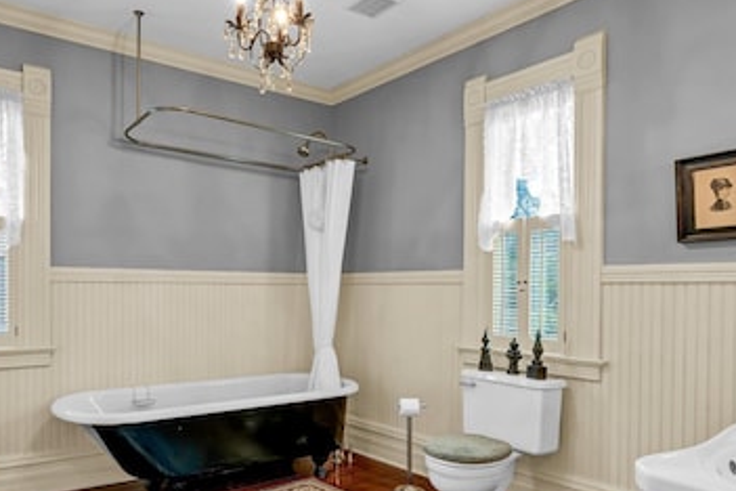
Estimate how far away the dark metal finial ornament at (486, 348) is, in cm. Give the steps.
Edge pixels: (485, 330), (485, 371)
True span ≈ 23.9 cm
Span in pixels = 371 - 330 = 41 px
Focal length ≈ 590 px
Depth = focal length * true span / span in pixels = 590 * 23.9 / 41 = 343.9 cm
